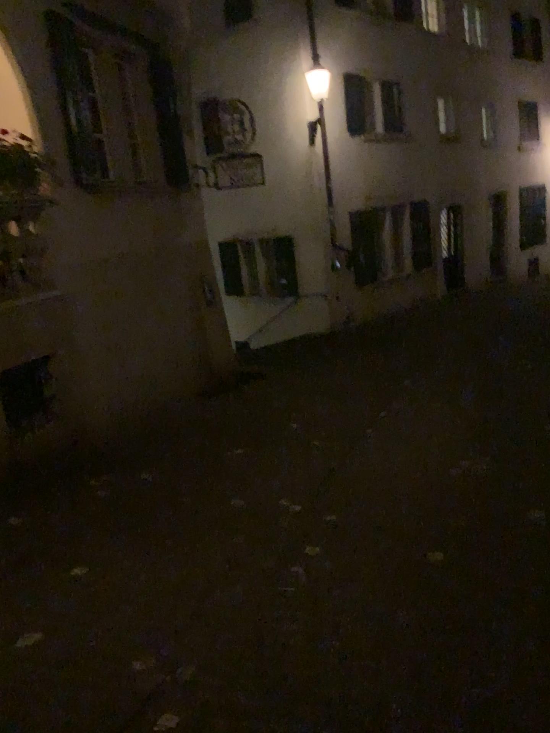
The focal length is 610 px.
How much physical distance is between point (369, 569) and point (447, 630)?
26.2 inches

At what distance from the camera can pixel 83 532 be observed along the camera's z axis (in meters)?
3.96

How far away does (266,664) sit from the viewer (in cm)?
251

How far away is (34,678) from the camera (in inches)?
99.1

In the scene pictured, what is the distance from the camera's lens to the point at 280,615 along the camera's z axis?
288 centimetres

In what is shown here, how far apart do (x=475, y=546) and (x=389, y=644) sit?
1.05 metres

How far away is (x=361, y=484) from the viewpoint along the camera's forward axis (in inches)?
181

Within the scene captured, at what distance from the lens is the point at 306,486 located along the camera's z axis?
4.62m

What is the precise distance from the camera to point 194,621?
2.89 m

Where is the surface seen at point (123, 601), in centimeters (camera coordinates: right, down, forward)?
(-77, 124, 311)

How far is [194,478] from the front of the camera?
4.93 m

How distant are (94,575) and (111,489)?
1370 mm

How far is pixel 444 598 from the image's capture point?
9.46 feet

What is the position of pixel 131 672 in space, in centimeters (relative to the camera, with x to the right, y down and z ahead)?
(-59, 131, 254)

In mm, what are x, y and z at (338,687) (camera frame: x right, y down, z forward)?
(245, 1252, 2326)
